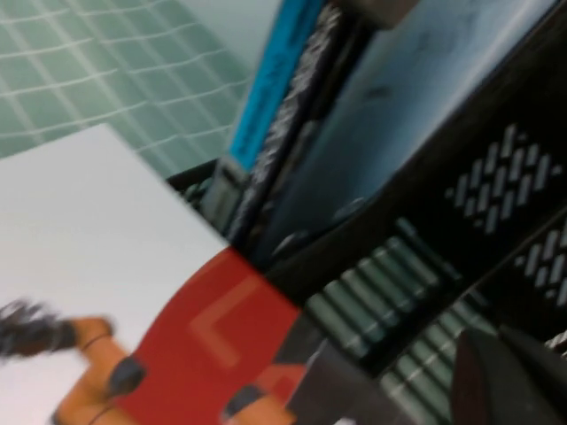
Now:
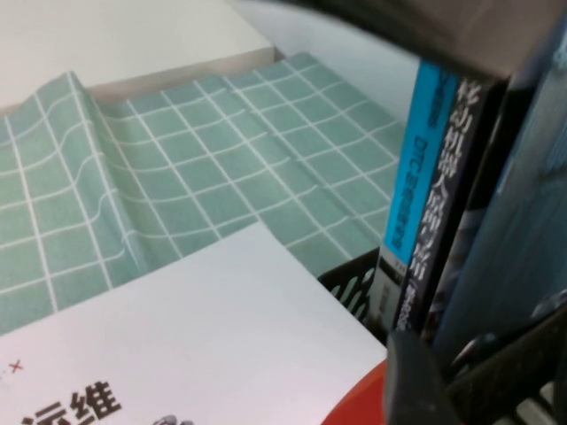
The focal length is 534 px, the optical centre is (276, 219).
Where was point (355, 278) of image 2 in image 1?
[194, 185]
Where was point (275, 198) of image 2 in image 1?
[103, 109]
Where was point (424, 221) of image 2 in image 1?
[272, 130]
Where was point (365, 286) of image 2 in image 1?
[200, 194]
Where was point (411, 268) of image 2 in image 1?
[252, 173]
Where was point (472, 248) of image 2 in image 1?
[309, 154]
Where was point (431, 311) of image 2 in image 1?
[263, 209]
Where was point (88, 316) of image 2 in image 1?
out of view
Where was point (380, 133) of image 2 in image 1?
[209, 60]
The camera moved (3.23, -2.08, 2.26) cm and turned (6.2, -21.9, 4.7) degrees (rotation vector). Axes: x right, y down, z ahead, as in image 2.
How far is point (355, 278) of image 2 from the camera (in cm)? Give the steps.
Match in image 1: (194, 185)
Lens distortion: small
Without the rotation = (194, 185) rotated by (-6.2, 21.9, -4.7) degrees = (401, 242)
Shift in x = 401 - 355 = 46 px
Pixels from centre = 401 - 276 = 125 px
Depth = (focal length * move right - pixels from centre * move ahead) / shift = (534 * 3.23 - 125 * 2.26) / 46 = (1724.82 - 282.5) / 46 = 1442.32 / 46 = 31.4 cm
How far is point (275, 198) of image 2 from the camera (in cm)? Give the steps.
Match in image 1: (103, 109)
Lens distortion: small
Without the rotation = (103, 109) rotated by (-6.2, 21.9, -4.7) degrees = (308, 178)
Shift in x = 308 - 275 = 33 px
Pixels from centre = 308 - 276 = 32 px
Depth = (focal length * move right - pixels from centre * move ahead) / shift = (534 * 3.23 - 32 * 2.26) / 33 = (1724.82 - 72.32) / 33 = 1652.5 / 33 = 50.1 cm
